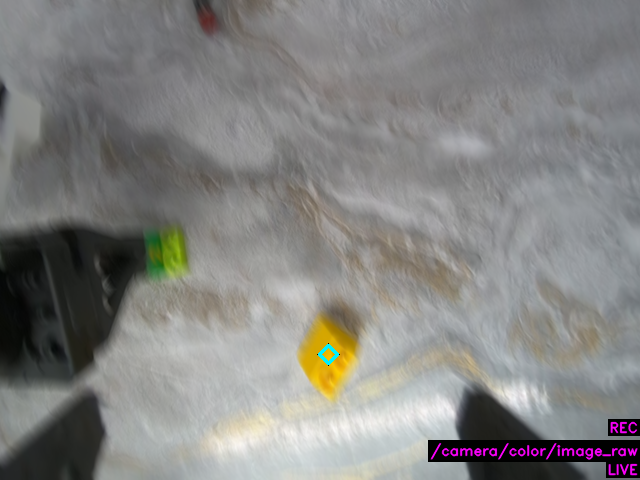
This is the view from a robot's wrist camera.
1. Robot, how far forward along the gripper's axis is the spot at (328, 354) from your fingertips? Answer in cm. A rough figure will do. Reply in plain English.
I'd say 11 centimetres.
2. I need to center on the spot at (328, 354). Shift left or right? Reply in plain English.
Right.
